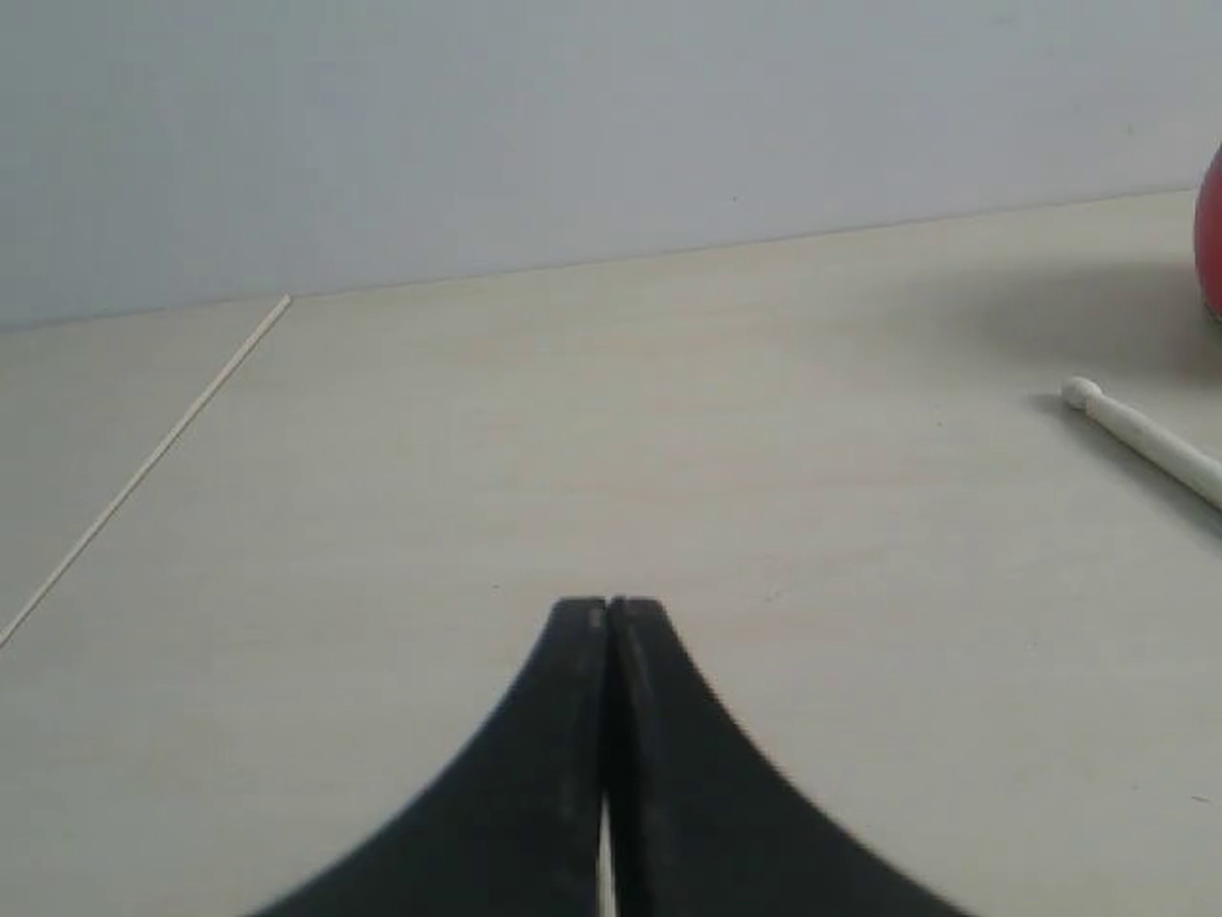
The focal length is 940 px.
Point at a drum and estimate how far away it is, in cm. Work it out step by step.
Location: (1211, 230)
Edge pixels: (1207, 170), (1207, 310)
Apparent size = 310 - 170 = 140 px
Real size ≈ 6.9 cm
Distance = focal length * real size / apparent size = 940 * 6.9 / 140 = 46.3 cm
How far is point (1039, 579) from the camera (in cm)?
36.2
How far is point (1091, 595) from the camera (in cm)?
35.2
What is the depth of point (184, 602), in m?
0.437
